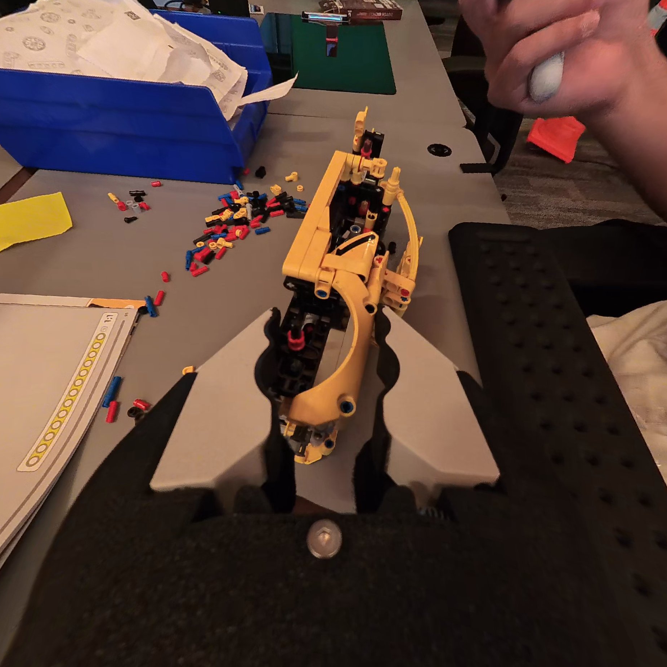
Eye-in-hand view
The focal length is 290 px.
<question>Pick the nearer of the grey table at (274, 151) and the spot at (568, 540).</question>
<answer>the spot at (568, 540)</answer>
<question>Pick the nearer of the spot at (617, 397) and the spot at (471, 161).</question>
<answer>the spot at (617, 397)</answer>
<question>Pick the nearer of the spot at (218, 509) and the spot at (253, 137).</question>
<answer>the spot at (218, 509)</answer>
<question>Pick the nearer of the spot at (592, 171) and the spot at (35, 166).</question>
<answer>the spot at (35, 166)</answer>
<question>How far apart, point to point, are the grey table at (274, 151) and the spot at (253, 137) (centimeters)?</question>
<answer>4.6 centimeters</answer>
